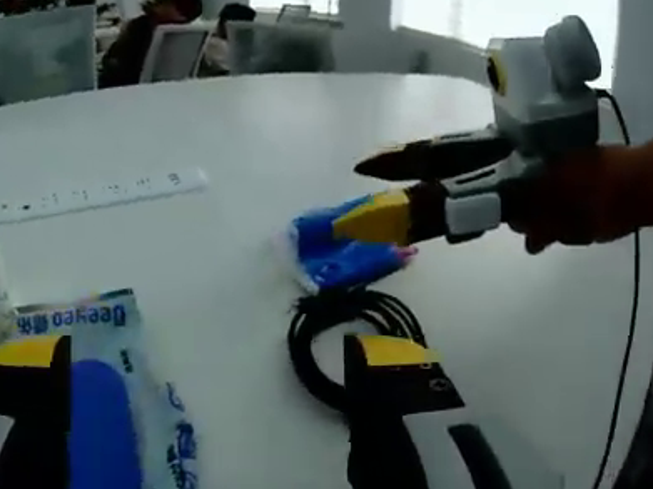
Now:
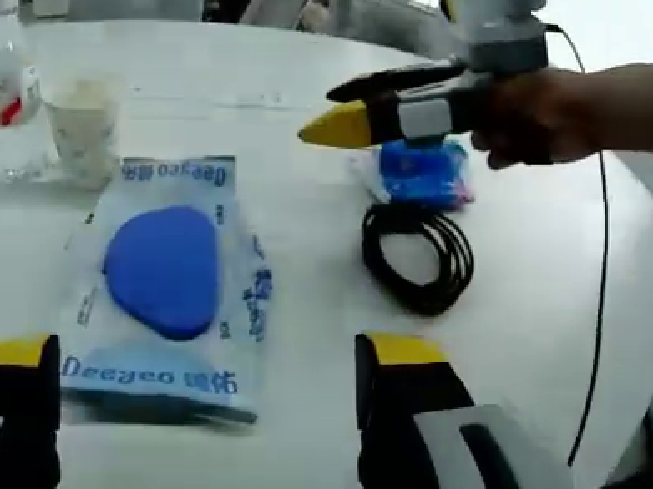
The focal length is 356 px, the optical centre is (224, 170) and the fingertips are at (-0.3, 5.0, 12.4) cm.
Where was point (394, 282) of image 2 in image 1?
[333, 395]
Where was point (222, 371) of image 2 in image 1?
out of view
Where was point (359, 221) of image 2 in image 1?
[286, 324]
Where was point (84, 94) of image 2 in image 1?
out of view
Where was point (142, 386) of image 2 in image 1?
out of view
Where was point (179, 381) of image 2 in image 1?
out of view
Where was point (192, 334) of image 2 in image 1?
out of view
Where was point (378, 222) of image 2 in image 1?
[308, 322]
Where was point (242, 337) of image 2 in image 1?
out of view
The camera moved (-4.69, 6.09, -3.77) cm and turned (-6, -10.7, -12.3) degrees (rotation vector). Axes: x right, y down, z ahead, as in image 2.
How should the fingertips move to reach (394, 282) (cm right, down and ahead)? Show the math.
In image 1: (333, 395)
Lens distortion: too large to triangulate
Depth ≈ 22.5 cm
Right of the camera ≈ 12.2 cm
Down from the camera ≈ 8.1 cm
From the fingertips = (right, down, depth) - fingertips = (12.2, 8.1, 22.5) - (-0.3, 5.0, 12.4) = (12.5, 3.1, 10.1) cm
Between the fingers? no
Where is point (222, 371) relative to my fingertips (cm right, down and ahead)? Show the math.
In image 1: out of view, so can't triangulate
Depth ≈ 16.6 cm
Right of the camera ≈ -0.1 cm
Down from the camera ≈ 10.6 cm
From the fingertips = (right, down, depth) - fingertips = (-0.1, 10.6, 16.6) - (-0.3, 5.0, 12.4) = (0.2, 5.6, 4.2) cm
Between the fingers? no
